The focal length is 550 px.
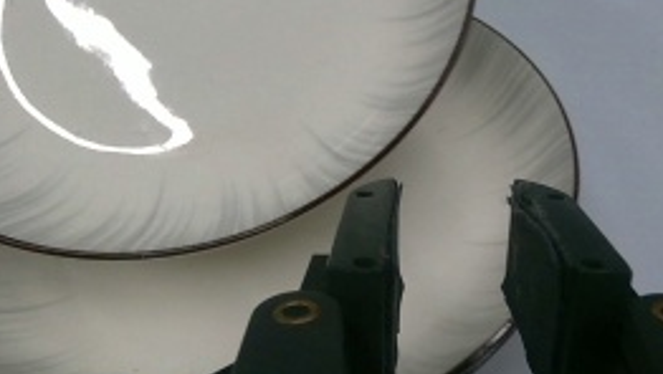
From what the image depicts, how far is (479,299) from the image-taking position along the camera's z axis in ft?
0.463

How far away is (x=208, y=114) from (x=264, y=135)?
0.064 ft

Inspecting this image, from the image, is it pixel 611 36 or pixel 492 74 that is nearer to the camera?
pixel 492 74

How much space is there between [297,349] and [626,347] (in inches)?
1.56

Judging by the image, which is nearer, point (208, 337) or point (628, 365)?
point (628, 365)

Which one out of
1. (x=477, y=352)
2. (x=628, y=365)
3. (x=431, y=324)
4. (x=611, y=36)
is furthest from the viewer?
(x=611, y=36)

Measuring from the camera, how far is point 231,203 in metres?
0.176

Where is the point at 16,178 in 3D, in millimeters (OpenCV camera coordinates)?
(-91, -2, 175)

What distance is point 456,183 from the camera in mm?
177

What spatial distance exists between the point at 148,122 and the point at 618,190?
0.164 m

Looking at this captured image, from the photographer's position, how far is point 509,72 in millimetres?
179

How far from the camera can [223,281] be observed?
0.560ft

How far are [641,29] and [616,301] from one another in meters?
0.241

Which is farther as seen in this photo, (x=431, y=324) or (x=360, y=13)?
(x=360, y=13)

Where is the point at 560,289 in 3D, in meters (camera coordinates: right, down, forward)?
(0.030, 0.014, 0.069)

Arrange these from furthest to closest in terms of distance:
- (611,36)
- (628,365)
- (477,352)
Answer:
(611,36), (477,352), (628,365)

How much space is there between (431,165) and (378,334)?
116 millimetres

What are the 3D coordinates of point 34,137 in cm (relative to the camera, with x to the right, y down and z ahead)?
(-9.0, -1.5, 18.4)

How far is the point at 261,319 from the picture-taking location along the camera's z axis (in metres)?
0.072

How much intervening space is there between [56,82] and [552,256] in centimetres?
17.1

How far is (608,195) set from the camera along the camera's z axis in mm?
187

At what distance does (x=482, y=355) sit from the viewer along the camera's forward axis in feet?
0.361

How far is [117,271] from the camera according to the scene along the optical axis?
0.577ft
